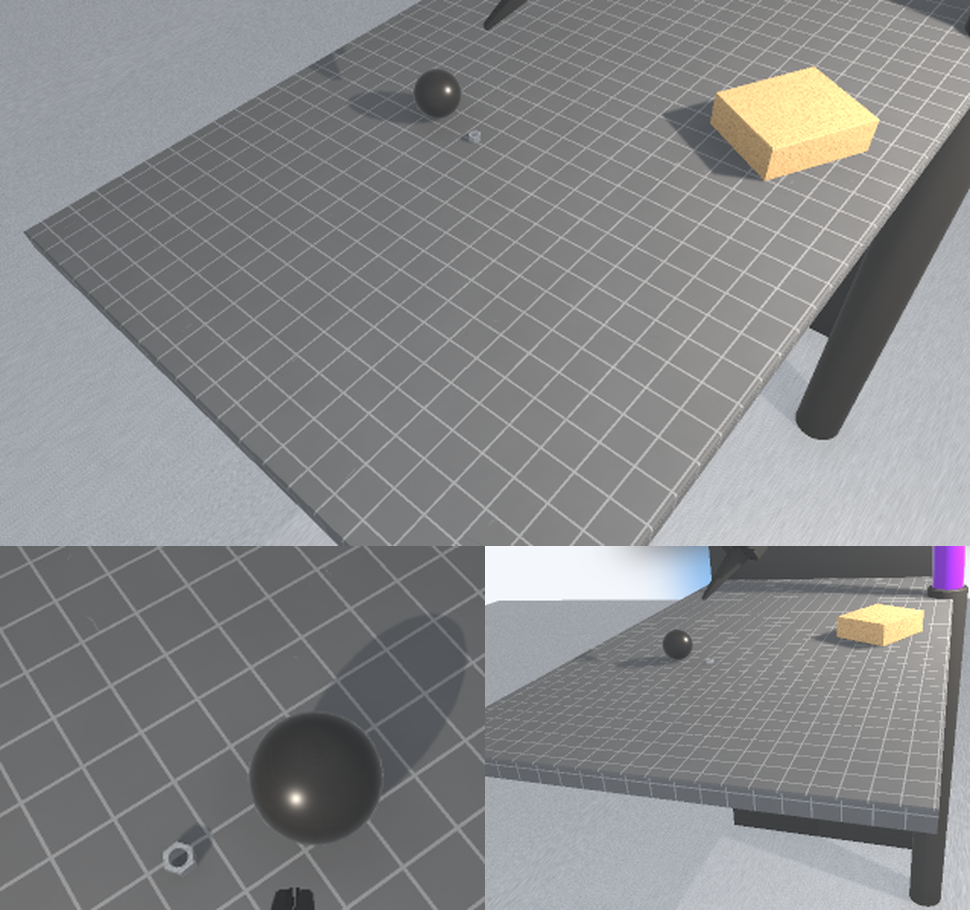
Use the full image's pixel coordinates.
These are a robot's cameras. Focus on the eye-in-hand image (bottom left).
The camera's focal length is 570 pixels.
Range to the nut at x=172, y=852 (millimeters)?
around 260 mm
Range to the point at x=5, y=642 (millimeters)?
around 327 mm
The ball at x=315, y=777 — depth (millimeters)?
around 213 mm
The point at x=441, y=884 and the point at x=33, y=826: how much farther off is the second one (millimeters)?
around 39 mm
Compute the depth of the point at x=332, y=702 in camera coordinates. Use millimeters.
around 287 mm
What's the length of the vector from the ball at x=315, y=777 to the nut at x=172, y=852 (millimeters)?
around 84 mm
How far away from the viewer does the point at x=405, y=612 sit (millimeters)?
around 306 mm
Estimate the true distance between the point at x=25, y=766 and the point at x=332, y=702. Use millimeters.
around 151 mm
